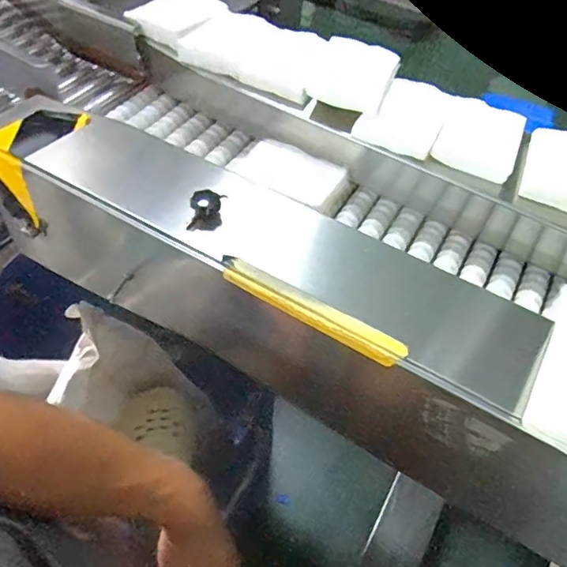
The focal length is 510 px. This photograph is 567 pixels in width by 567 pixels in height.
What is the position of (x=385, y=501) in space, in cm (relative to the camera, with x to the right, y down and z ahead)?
(20.6, 44.0, 103.3)

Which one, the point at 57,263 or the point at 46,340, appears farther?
the point at 46,340

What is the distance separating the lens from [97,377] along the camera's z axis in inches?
25.08

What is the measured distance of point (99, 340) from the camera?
2.178 feet

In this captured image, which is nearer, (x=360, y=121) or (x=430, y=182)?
(x=360, y=121)

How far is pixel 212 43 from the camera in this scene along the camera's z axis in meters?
0.554

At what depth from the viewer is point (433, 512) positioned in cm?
102.0

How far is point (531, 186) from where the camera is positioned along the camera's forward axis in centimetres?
46.5

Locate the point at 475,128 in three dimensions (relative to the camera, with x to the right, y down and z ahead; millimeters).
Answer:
(184, -148, 490)

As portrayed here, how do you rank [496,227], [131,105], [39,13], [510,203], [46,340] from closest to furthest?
[510,203]
[496,227]
[131,105]
[39,13]
[46,340]

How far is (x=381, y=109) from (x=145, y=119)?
27.2cm

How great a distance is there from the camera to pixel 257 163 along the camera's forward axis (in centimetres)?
53.3

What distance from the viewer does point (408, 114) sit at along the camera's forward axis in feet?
1.621

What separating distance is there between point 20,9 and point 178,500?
69.9 centimetres

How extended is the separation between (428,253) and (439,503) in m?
0.720

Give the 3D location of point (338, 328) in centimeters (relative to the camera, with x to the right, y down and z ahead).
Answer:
(3.8, 3.1, 36.0)

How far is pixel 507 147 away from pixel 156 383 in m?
0.546

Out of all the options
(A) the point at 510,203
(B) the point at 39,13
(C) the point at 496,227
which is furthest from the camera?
(B) the point at 39,13

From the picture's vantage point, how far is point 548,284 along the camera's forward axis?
0.483 meters

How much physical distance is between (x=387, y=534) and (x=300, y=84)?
0.866 metres

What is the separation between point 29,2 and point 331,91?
0.502 m

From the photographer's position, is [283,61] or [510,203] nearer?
[510,203]

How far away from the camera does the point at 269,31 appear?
57.4 centimetres
